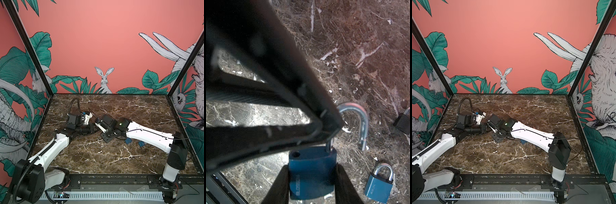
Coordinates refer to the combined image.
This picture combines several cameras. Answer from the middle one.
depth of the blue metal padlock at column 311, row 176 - 0.078 m
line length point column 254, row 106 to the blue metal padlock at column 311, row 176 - 0.196 m
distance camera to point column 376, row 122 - 0.231 m
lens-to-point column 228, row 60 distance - 0.237 m
